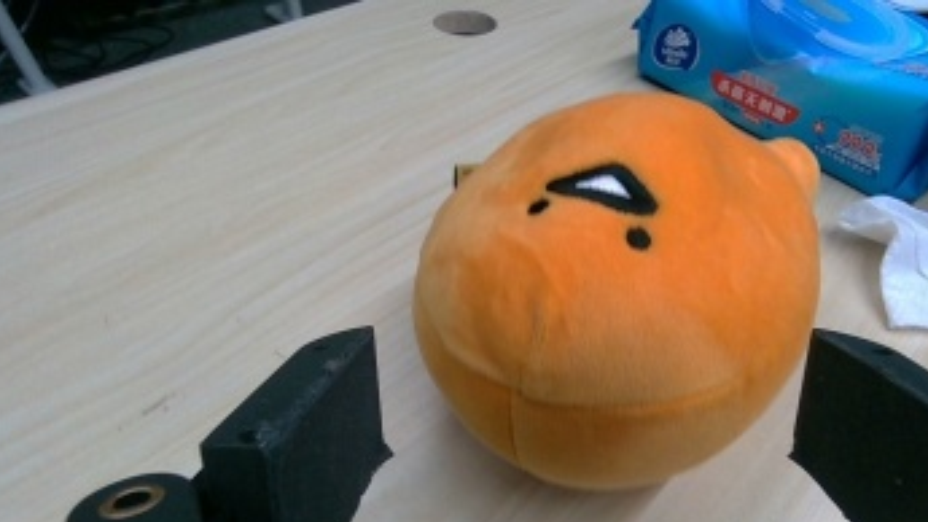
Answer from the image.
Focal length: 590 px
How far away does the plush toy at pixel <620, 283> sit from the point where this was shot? Approx. 0.135 meters.
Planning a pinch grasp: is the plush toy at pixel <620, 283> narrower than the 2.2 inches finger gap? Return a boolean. False
